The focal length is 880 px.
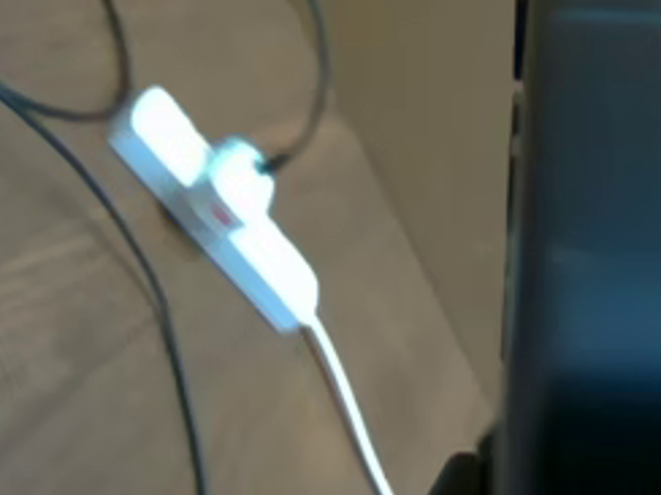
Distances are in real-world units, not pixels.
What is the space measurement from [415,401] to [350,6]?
424mm

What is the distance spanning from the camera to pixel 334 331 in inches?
30.76

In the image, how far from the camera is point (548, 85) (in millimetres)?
72

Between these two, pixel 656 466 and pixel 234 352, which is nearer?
pixel 656 466

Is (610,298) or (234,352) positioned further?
(234,352)

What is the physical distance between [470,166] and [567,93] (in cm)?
90.8

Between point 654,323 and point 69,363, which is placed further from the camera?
point 69,363

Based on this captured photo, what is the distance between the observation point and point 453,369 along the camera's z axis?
0.985 metres

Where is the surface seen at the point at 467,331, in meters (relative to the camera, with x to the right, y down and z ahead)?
(0.162, 0.098, 1.031)

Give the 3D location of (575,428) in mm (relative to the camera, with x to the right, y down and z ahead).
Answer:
(14, 10, 49)

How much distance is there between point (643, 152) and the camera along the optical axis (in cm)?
6.3

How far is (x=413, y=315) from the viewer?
0.940m

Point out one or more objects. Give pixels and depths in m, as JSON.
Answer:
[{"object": "phone", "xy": [637, 215], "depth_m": 0.058}, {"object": "strip", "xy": [220, 201], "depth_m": 0.615}]

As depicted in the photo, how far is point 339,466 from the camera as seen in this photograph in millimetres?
710

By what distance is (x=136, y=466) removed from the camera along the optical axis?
0.534 metres

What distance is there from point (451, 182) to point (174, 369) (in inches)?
18.68

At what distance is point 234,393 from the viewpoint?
0.631 meters

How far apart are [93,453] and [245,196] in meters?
0.196
